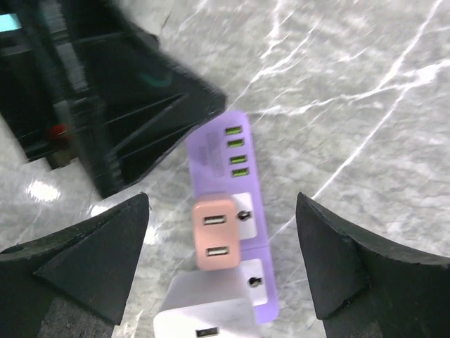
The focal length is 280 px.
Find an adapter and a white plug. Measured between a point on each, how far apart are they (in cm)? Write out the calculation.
Adapter: pixel (214, 210), depth ≈ 15.8 cm
White plug: pixel (207, 304), depth ≈ 14.7 cm
Offset across the image ≈ 4.9 cm
Depth offset = 15.8 - 14.7 = 1.1 cm
Straight-line distance = sqrt(offset across the image^2 + depth offset^2) = sqrt(4.9^2 + 1.1^2) = 5.0 cm
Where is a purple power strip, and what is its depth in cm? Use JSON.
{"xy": [214, 174], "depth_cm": 20.4}
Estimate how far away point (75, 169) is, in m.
0.231
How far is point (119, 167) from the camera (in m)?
0.122
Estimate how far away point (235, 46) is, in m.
0.237
